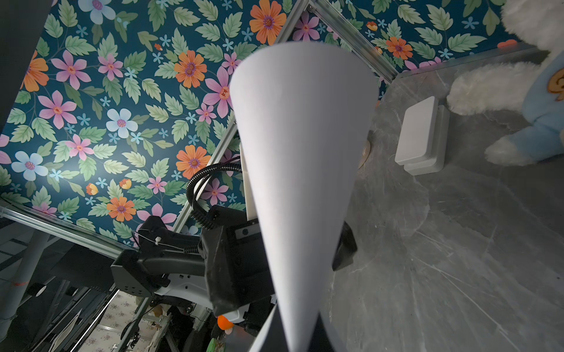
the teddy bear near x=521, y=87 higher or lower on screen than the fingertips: higher
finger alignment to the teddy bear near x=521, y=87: 31.7 cm right, 6.4 cm up
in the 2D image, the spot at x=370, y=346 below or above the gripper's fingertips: below
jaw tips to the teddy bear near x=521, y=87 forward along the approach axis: 23.2 cm
